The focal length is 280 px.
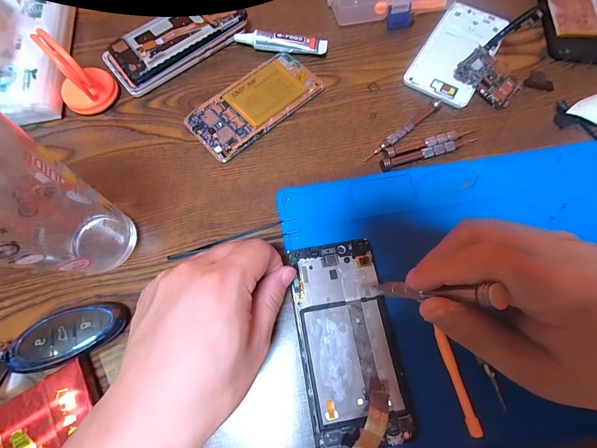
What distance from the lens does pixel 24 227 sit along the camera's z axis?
0.687ft

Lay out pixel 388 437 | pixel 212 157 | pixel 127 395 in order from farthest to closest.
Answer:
pixel 212 157
pixel 388 437
pixel 127 395

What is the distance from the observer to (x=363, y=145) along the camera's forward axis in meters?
0.283

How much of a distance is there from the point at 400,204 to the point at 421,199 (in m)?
0.020

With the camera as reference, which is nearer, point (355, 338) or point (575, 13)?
point (355, 338)

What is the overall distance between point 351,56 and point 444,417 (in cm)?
35.8

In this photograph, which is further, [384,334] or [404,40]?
[404,40]

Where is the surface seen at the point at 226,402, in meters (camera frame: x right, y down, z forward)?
(-0.039, 0.097, 0.152)

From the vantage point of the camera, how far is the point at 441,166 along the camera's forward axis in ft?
0.900

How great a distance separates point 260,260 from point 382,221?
0.130 metres

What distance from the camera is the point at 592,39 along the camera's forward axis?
328 millimetres

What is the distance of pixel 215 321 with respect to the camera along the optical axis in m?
0.148

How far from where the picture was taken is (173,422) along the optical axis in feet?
0.450

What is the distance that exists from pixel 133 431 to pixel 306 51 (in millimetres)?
355

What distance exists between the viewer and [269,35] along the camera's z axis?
1.016 ft

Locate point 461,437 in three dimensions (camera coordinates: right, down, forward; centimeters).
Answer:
(11.5, 15.1, 19.7)

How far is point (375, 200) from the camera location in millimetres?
261

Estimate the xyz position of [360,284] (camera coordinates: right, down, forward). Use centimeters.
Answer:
(5.2, 5.0, 23.1)

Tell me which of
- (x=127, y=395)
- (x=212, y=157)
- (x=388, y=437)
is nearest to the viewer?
(x=127, y=395)

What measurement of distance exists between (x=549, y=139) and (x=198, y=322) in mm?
360

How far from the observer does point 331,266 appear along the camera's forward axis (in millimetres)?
236

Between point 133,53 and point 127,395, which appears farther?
point 133,53

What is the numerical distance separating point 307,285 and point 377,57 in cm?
27.2
